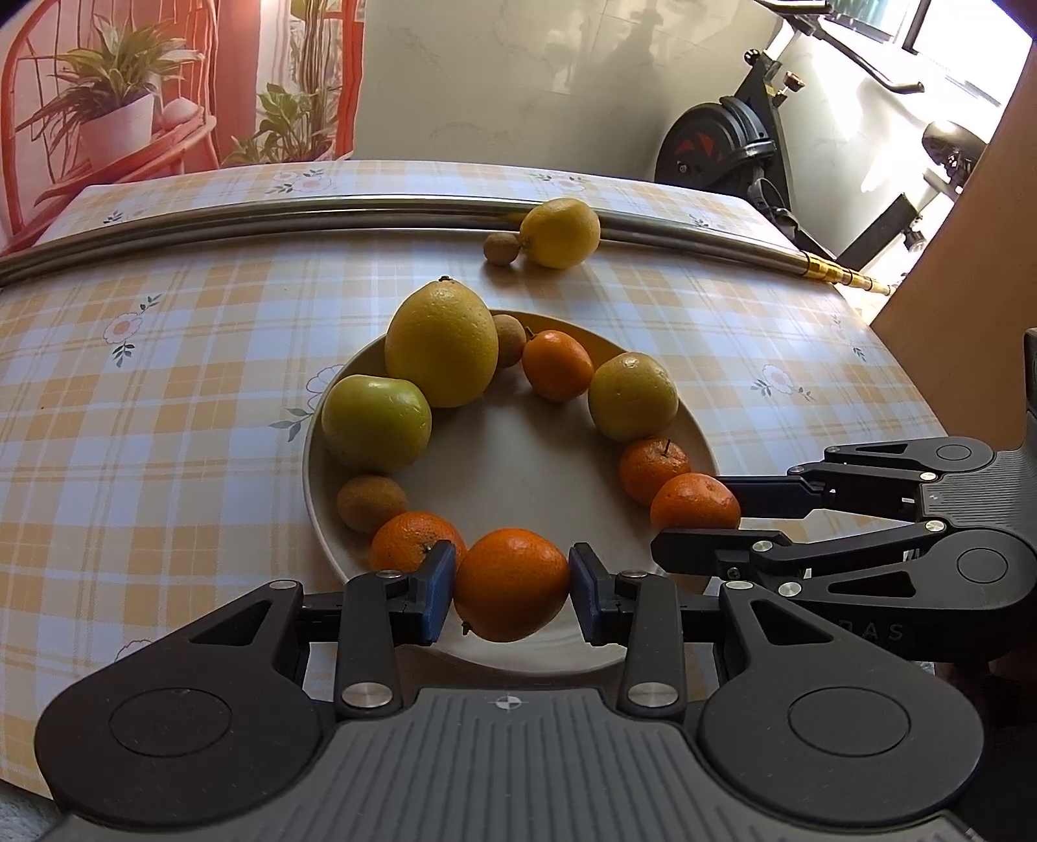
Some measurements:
On a slide of this picture viewed from its printed side, which way from the lemon is the green apple, left or right?
Answer: left
From the camera's view, which way should the lemon not be slid if it is meant to get closer to the green apple sideways: left or right?
Answer: right
